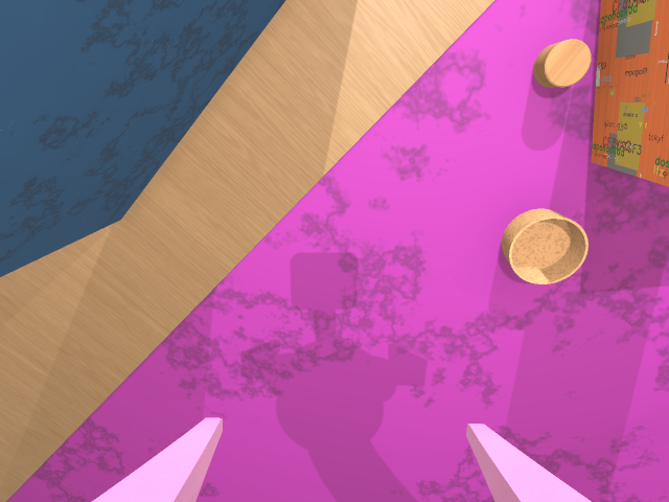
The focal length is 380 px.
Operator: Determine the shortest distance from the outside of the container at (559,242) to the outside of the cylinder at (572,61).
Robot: Approximately 8.8 centimeters
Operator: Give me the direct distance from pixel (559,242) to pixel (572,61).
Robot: Approximately 13.5 centimeters
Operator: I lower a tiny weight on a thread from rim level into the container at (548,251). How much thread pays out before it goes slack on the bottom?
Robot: Approximately 2.1 centimeters
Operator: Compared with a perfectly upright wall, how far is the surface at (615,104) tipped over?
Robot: Approximately 0°
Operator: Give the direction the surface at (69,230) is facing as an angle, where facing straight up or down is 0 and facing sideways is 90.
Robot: Approximately 90°
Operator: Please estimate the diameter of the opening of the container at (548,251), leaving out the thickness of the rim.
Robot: Approximately 5.3 centimeters
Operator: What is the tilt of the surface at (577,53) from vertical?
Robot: Approximately 90°
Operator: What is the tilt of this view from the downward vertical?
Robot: Approximately 23°
